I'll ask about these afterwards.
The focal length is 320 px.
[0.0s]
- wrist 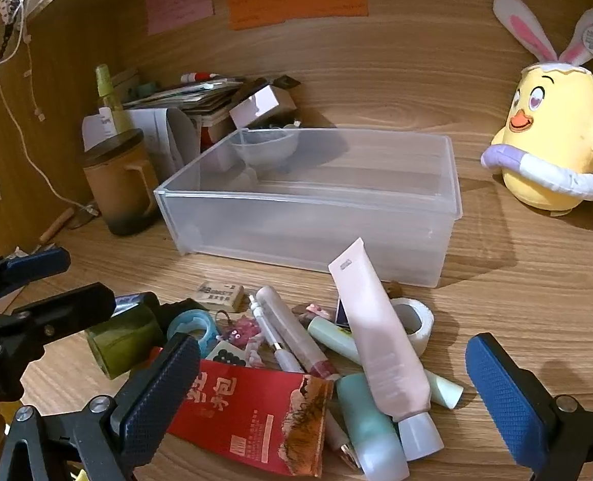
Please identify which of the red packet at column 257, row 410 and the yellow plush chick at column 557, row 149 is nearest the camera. red packet
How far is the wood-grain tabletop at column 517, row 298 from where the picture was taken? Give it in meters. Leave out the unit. 0.206
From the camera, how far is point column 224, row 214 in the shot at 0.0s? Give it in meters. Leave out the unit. 0.262
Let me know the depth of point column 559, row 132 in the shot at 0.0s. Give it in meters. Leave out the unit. 0.214
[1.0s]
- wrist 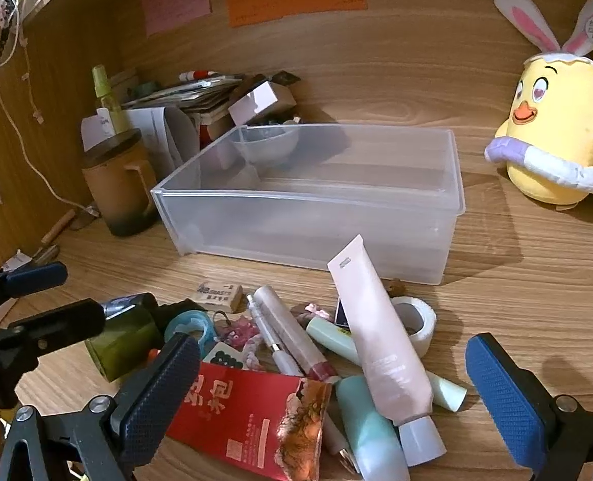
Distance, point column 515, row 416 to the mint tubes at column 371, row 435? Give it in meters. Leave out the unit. 0.095
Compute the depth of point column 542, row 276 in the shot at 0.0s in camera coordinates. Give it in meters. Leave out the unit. 0.217
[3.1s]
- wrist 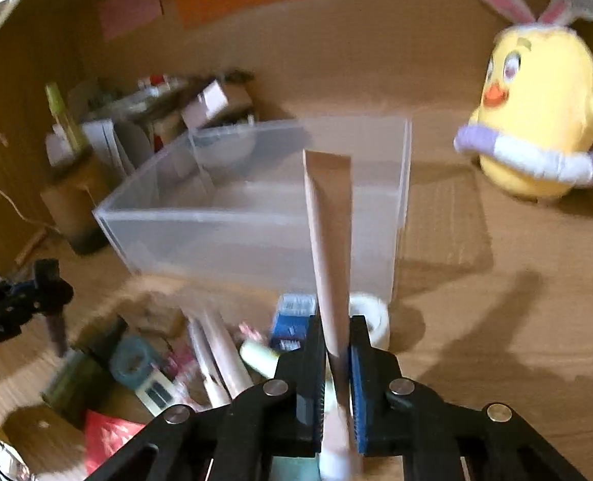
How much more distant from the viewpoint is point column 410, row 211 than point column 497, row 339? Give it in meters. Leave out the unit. 0.117
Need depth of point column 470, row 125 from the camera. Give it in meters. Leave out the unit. 0.244
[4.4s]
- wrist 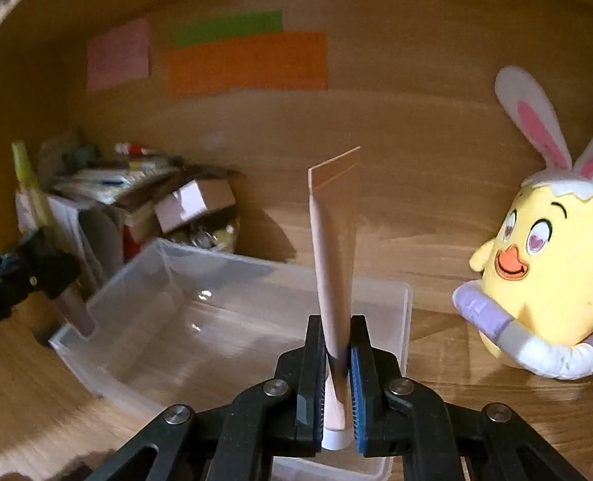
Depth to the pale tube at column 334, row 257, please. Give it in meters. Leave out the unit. 0.080
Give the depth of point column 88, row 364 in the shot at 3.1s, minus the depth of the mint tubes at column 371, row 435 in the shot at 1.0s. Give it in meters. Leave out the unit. 0.042
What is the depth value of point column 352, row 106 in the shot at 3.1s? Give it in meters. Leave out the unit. 0.387
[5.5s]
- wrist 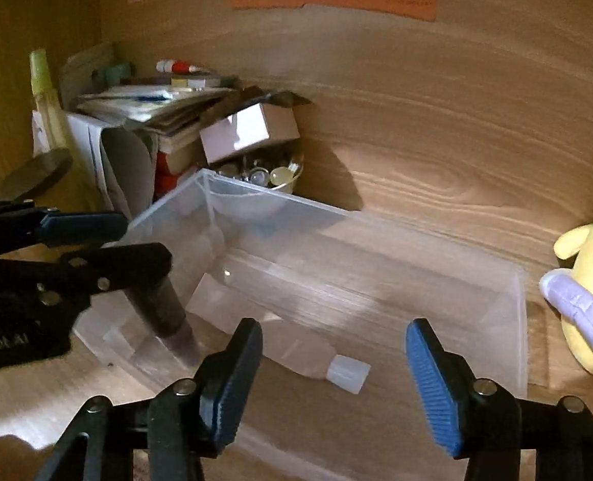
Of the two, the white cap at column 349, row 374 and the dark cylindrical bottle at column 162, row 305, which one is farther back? white cap
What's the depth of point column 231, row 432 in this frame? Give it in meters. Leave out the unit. 0.071
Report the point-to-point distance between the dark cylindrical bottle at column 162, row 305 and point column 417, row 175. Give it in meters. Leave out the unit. 0.256
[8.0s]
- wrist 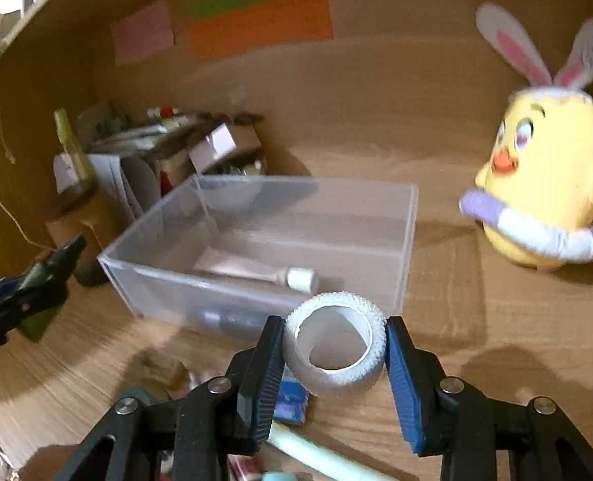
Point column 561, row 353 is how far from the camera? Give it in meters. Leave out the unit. 0.174
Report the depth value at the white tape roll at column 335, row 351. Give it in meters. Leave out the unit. 0.128
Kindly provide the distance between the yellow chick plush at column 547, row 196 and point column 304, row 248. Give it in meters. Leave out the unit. 0.246
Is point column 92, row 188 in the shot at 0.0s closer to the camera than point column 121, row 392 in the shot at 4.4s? no
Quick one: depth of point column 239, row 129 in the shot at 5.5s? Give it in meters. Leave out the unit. 0.268
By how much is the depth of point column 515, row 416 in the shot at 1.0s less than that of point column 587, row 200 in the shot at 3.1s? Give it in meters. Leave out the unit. 0.173
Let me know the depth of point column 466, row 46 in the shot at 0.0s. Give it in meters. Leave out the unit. 0.314
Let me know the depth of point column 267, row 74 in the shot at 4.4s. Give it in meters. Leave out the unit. 0.309
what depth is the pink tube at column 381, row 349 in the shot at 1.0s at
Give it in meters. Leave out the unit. 0.163
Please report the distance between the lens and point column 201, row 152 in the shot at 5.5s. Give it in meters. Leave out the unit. 0.306
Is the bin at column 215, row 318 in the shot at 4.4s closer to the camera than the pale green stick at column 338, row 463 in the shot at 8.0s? no
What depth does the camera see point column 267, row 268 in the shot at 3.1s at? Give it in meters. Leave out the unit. 0.221
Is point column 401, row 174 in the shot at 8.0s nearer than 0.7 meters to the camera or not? yes
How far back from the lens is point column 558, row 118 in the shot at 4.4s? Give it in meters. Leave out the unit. 0.219
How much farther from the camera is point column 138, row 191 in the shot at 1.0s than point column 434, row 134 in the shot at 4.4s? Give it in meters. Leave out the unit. 0.057
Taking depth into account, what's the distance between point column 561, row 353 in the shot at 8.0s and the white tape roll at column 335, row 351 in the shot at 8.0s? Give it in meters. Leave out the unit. 0.203
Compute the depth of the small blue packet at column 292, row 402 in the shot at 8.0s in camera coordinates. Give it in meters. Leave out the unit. 0.193
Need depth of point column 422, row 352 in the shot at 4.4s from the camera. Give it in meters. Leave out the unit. 0.268
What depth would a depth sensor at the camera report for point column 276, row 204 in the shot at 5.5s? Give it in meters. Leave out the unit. 0.236
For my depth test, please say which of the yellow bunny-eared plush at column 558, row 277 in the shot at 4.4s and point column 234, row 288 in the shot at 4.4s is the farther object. point column 234, row 288 in the shot at 4.4s
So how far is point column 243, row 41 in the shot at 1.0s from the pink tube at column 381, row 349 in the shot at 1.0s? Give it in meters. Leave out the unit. 0.462
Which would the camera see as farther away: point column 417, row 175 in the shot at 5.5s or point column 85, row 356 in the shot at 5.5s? point column 417, row 175 in the shot at 5.5s
